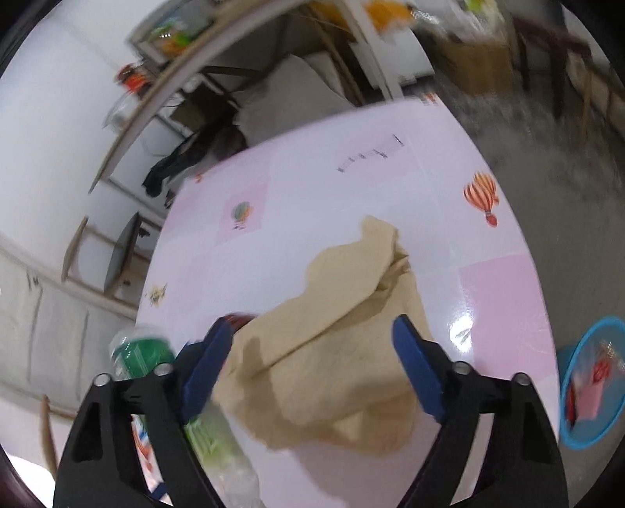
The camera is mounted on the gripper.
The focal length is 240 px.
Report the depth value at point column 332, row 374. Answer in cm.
I'd estimate 12.1 centimeters.
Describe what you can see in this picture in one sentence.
Two gripper fingers reach over a table with a pink and white balloon-patterned cover, in a room with chairs and household clutter.
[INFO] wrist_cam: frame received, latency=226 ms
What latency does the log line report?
226 ms
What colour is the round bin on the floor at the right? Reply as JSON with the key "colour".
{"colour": "blue"}
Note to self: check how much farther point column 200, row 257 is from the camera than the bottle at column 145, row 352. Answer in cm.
Approximately 17.8 centimeters.
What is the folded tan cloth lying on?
The folded tan cloth is lying on the table.
